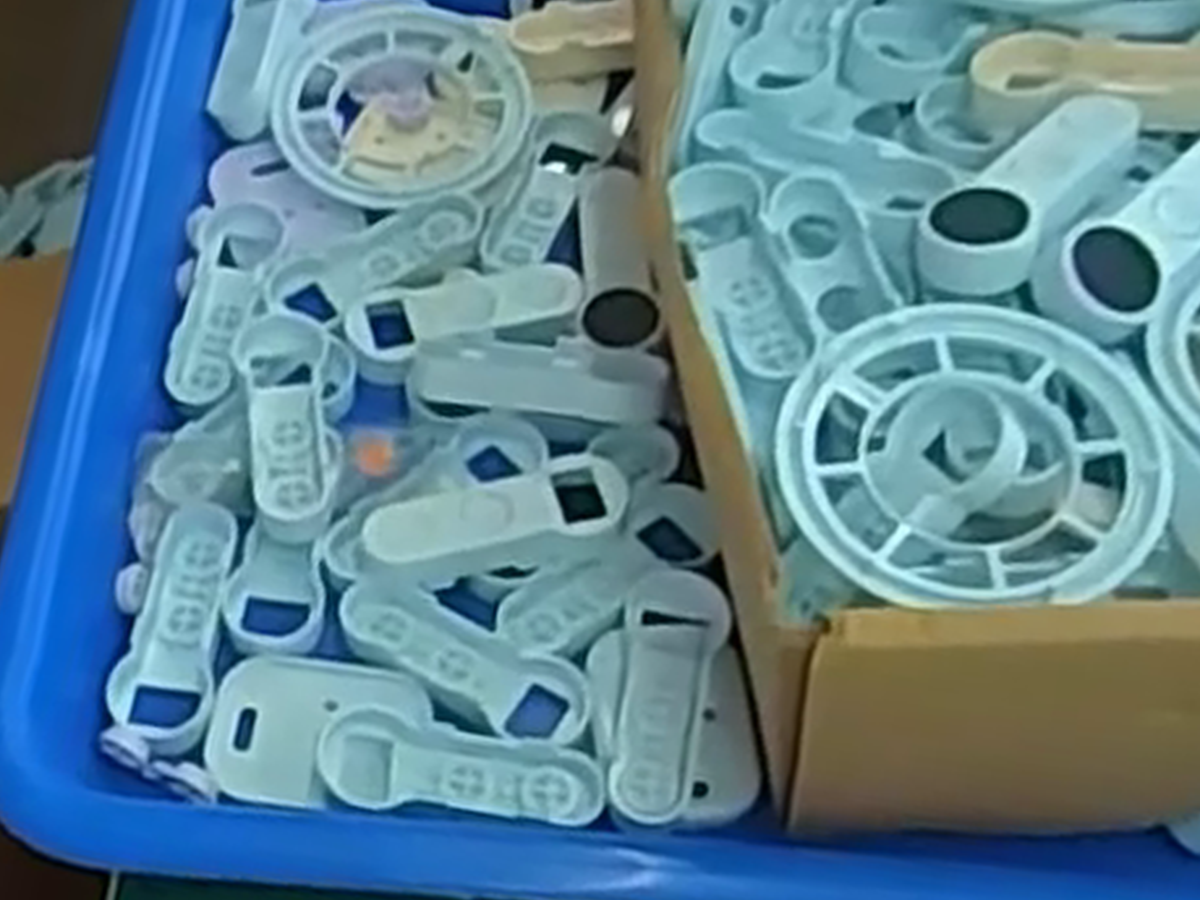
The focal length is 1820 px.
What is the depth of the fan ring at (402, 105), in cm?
41.6
